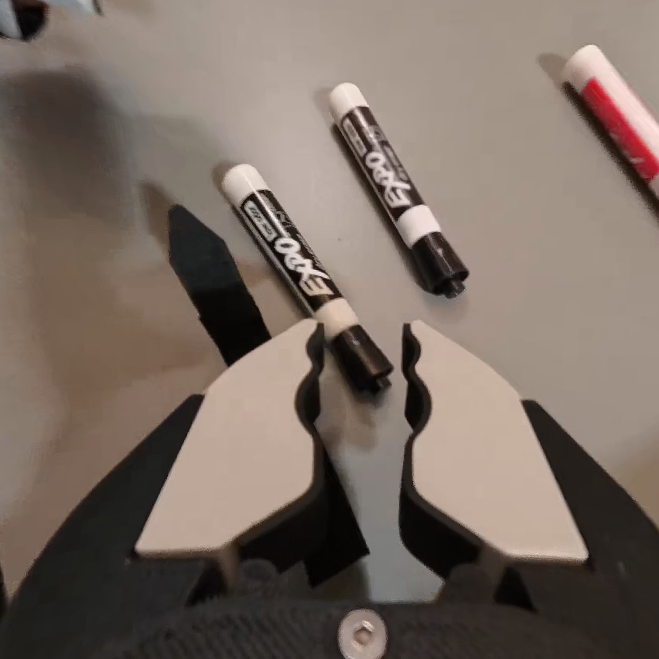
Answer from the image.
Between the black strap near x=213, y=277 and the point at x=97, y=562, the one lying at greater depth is the black strap near x=213, y=277.
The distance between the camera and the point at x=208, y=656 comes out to 48 millimetres.
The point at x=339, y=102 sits 212 millimetres from the camera.
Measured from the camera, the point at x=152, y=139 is 231 millimetres away.
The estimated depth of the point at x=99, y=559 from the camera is 64 millimetres.
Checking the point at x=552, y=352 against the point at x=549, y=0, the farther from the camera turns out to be the point at x=549, y=0.
